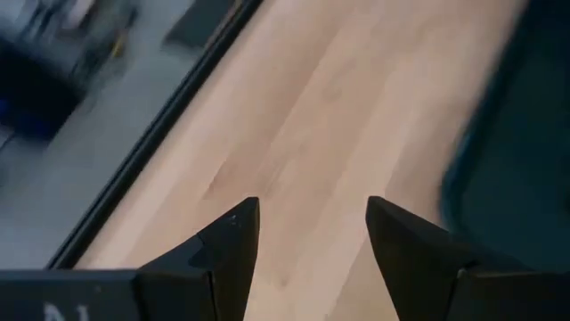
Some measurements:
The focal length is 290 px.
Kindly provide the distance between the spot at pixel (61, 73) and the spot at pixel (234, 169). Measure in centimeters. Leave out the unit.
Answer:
225.3
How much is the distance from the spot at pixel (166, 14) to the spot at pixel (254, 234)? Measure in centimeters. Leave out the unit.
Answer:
250.9
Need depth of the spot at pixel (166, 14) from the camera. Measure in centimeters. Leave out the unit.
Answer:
214.4
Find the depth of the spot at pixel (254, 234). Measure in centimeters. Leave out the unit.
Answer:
9.2
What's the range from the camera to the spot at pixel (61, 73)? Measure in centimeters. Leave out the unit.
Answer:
193.6
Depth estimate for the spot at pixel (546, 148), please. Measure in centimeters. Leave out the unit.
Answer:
24.6
